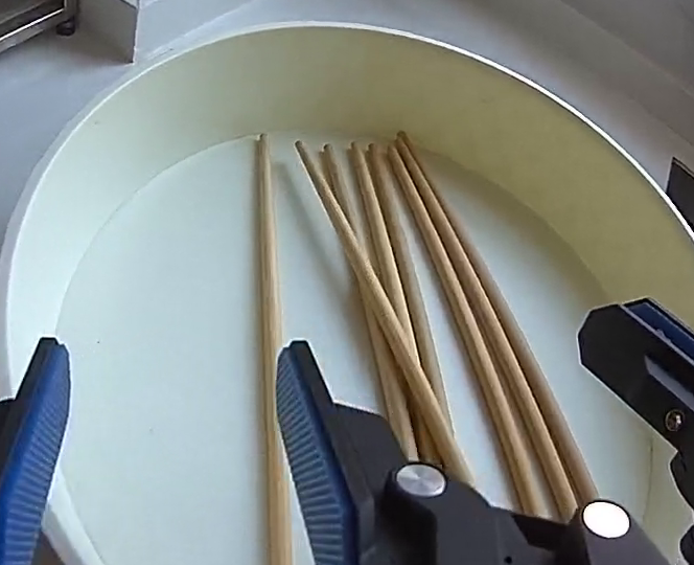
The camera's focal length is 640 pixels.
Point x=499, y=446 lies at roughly 0.245 m from the camera.
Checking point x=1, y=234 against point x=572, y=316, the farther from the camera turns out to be point x=572, y=316.
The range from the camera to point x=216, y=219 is 0.263 m.
